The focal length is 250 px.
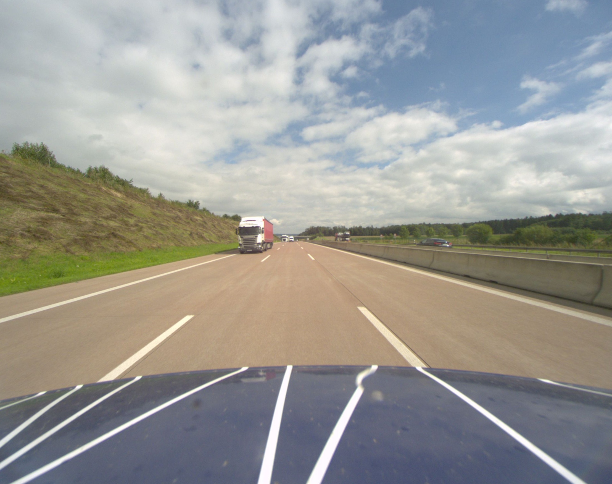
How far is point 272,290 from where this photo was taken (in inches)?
314

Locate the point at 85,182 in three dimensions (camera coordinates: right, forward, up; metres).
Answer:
(-28.23, 30.19, 7.63)

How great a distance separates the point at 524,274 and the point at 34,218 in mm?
25782

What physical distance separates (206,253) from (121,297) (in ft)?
72.5

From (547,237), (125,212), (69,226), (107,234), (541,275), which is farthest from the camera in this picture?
(547,237)

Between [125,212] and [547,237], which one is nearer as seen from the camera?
[125,212]

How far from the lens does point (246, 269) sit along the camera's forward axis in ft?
43.7

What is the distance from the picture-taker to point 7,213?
1470 centimetres

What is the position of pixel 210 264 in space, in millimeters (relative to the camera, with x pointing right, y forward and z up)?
(-6469, 16425, -1528)

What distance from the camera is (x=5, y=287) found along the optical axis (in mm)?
9353

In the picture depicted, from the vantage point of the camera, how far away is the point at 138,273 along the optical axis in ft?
42.2

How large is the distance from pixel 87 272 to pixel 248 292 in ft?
39.1

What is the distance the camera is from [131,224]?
26503mm

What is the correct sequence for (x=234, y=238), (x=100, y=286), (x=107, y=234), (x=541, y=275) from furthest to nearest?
(x=234, y=238)
(x=107, y=234)
(x=100, y=286)
(x=541, y=275)

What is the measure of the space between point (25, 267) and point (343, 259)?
1755 cm

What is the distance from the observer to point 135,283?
9.68 metres

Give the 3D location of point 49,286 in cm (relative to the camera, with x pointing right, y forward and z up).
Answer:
(-968, 884, -167)

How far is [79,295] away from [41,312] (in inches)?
74.5

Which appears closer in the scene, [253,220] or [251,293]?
[251,293]

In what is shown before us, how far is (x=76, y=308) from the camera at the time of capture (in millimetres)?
6161

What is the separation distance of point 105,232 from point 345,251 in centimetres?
2227

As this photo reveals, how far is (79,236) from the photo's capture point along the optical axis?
17.3 m

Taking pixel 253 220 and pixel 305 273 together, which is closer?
pixel 305 273
